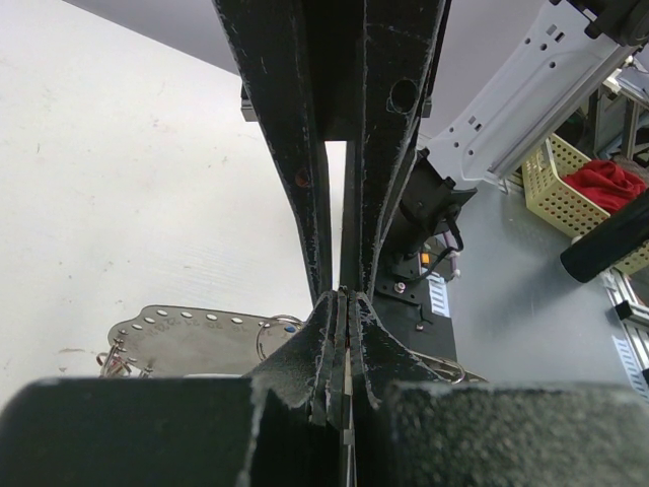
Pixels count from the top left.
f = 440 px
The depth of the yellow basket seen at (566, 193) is 78.0 cm.
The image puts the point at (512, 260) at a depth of 69.9 cm.
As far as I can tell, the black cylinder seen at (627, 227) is 67.2 cm from the camera.
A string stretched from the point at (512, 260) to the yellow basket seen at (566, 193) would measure 19.9 cm.
